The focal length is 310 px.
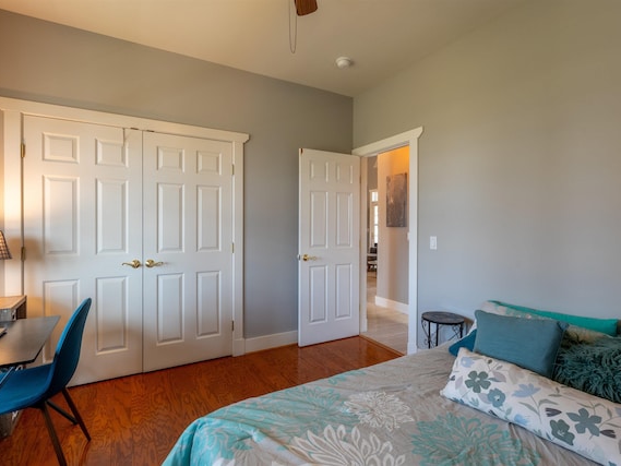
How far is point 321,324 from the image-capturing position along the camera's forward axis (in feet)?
11.2

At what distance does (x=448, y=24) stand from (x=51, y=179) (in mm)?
3219

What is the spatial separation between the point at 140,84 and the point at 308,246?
211 centimetres

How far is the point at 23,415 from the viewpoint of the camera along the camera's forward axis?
210 cm

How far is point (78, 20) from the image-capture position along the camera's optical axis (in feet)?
7.64

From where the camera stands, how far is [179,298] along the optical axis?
2.83 metres

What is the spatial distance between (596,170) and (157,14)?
9.97 ft

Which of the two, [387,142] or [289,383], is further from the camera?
[387,142]

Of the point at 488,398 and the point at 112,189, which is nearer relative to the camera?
the point at 488,398

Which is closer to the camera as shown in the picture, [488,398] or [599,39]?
[488,398]

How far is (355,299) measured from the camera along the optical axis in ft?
11.9

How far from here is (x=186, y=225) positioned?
2.84 meters

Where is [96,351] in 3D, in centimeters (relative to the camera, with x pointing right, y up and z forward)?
(-174, -97, 253)

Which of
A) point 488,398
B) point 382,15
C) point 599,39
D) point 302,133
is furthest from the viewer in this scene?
point 302,133

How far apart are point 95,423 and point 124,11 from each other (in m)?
2.83

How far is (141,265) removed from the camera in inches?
105

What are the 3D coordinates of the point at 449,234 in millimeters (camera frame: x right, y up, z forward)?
(1154, -10, 2628)

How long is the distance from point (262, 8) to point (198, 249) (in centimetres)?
200

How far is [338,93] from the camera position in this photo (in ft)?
11.9

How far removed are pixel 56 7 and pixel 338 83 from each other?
2.40 metres

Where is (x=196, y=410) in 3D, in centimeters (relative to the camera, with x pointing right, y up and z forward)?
(-78, -123, 215)

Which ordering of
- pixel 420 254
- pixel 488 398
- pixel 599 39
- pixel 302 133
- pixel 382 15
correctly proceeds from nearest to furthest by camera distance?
pixel 488 398 → pixel 599 39 → pixel 382 15 → pixel 420 254 → pixel 302 133

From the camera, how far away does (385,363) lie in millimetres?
1713
